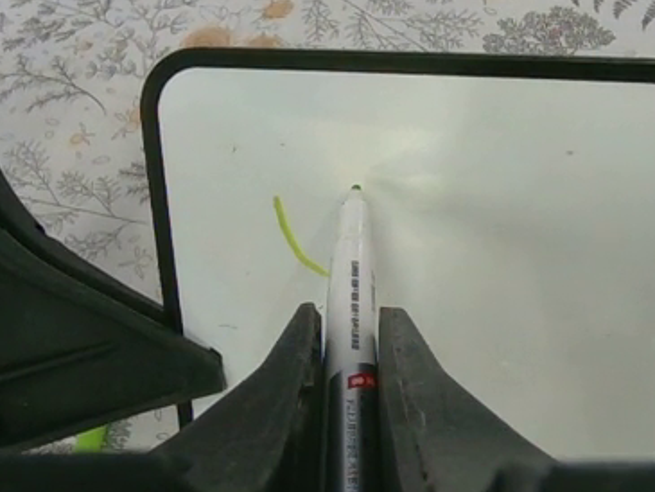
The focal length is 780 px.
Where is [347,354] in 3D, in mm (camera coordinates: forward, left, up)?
(127, -3, -18)

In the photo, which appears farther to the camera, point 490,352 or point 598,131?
point 490,352

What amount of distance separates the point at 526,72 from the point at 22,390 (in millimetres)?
181

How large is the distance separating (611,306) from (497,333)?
3.3cm

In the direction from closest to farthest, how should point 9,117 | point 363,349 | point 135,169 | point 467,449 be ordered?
point 467,449 < point 363,349 < point 135,169 < point 9,117

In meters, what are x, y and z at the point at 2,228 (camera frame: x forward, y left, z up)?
(0.256, 0.105, 0.006)

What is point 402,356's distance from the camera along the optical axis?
4.57 inches

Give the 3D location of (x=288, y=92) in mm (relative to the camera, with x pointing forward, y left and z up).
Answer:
(212, 11, 42)

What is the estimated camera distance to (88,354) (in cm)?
25.2

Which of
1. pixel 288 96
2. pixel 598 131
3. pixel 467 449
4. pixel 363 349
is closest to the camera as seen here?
pixel 467 449

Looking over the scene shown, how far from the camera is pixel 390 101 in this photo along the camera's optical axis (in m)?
0.204

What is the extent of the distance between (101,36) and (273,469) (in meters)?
0.531

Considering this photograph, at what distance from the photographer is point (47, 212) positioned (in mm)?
471

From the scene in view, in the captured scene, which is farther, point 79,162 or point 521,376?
point 79,162

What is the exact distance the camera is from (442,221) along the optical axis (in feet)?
0.701

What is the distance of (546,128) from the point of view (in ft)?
0.637

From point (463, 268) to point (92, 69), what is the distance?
0.396 m

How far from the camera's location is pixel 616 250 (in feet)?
0.653

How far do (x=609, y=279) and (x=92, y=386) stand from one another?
163 mm

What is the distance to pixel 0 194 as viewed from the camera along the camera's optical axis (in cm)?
27.3

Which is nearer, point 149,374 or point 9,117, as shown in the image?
point 149,374

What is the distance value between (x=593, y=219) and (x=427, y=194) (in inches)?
1.73

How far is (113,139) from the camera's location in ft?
1.619
